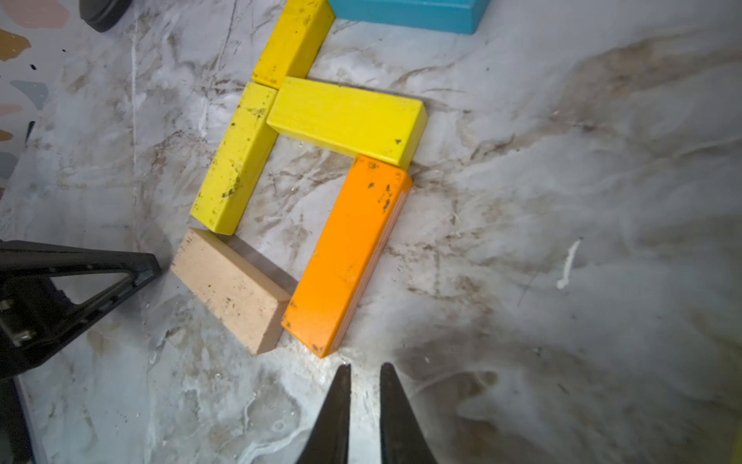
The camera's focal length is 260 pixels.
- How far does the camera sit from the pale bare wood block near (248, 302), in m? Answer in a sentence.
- Seen from the camera, the pale bare wood block near (248, 302) lies at a depth of 0.136m.
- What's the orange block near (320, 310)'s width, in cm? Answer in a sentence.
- To grasp the orange block near (320, 310), the gripper must open about 2.9cm.
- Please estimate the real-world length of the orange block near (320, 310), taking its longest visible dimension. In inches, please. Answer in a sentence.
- A ruler laid along the orange block near (320, 310) would read about 3.4in.
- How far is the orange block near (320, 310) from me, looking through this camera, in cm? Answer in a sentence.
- In camera coordinates, the orange block near (320, 310) has a depth of 11.9cm.
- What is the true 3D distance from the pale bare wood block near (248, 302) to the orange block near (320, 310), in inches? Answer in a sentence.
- The distance separating the pale bare wood block near (248, 302) and the orange block near (320, 310) is roughly 1.8in.
